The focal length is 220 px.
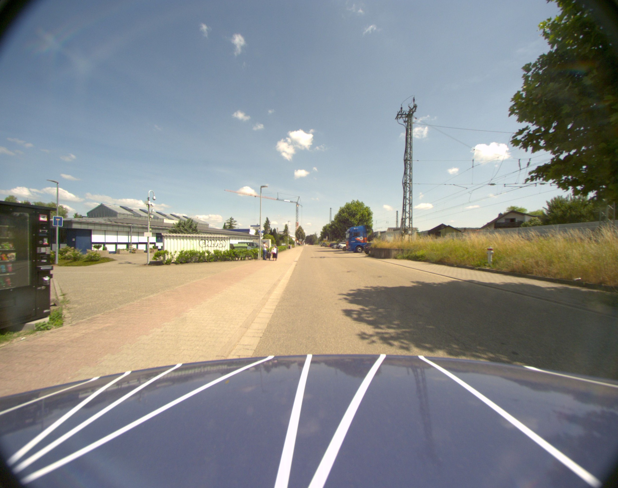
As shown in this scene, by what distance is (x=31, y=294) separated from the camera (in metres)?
3.55

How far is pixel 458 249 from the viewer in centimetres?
1420

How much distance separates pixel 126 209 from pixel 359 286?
40.2 meters

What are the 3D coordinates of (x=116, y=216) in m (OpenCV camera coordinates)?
(-27.71, -4.36, 31.01)

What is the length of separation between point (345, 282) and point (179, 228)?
25.1 m

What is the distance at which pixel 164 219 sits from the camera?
37.9m

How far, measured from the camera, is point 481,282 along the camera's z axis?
856 cm

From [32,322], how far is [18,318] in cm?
23

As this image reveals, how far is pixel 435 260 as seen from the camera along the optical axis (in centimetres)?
1397

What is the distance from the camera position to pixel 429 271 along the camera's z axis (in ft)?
38.7

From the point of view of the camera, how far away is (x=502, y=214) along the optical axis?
5969cm

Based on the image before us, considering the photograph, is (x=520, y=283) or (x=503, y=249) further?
(x=503, y=249)

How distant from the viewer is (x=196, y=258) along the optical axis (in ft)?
53.5

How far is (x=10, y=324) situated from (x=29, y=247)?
1185 mm

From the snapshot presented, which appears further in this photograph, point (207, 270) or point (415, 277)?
point (207, 270)

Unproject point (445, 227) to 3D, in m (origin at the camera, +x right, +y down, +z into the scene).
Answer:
(42.33, -5.87, 67.65)

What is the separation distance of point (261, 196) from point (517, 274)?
1692 centimetres

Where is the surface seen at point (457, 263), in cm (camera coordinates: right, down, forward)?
(836, 99, 1232)

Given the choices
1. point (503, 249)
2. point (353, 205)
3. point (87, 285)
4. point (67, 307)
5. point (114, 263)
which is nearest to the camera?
point (67, 307)

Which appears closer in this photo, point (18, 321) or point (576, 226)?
point (18, 321)

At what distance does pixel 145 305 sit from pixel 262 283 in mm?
3901

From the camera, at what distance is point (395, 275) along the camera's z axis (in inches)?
435

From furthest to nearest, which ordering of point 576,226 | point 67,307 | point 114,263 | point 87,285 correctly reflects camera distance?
point 576,226
point 114,263
point 87,285
point 67,307
